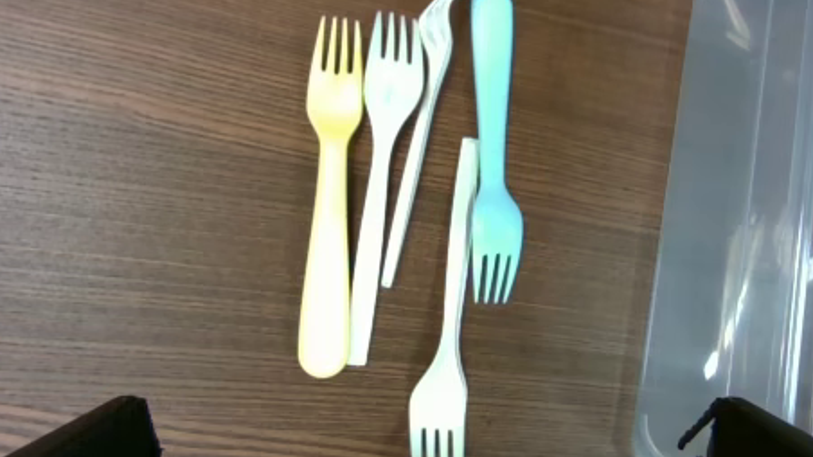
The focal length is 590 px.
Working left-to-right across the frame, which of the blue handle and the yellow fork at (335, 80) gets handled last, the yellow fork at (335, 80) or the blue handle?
the blue handle
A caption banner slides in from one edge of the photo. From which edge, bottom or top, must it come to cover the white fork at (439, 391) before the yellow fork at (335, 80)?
bottom
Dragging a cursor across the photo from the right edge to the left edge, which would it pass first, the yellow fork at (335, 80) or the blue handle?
the blue handle
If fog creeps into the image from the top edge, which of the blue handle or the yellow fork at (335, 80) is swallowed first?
the blue handle
